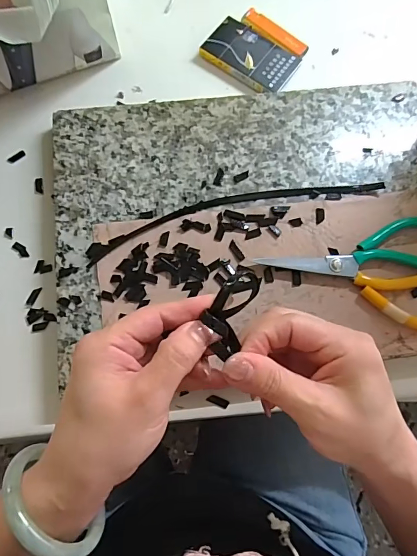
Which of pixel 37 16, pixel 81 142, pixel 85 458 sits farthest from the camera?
pixel 81 142

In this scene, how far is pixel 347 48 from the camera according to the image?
1.582 ft

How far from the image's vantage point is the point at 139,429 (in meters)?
0.208

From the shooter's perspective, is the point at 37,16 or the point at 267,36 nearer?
the point at 37,16

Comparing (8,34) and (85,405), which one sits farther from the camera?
(8,34)

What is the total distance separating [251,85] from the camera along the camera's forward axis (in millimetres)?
436

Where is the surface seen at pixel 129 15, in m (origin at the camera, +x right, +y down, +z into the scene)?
(-0.090, -0.299, 0.463)

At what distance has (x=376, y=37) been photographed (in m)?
0.475

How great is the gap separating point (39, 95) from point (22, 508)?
15.28 inches

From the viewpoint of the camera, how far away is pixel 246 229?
37.5 centimetres

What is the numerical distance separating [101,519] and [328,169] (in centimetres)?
34.7

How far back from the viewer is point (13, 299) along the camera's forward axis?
1.236 feet

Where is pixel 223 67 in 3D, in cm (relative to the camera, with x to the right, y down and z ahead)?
(1.7, -23.0, 44.2)

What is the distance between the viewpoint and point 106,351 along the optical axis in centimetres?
21.8

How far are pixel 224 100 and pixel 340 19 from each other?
0.202 metres

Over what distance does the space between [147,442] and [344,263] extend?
0.768ft

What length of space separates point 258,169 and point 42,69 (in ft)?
0.781

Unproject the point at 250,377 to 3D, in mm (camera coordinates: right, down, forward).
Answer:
(23, 55, 225)

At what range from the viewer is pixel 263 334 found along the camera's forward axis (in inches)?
9.27

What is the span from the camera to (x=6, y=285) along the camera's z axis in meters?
0.380

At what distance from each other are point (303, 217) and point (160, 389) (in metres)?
0.234

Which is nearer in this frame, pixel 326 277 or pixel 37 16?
pixel 37 16

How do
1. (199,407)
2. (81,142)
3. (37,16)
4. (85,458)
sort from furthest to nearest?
(81,142) → (199,407) → (37,16) → (85,458)
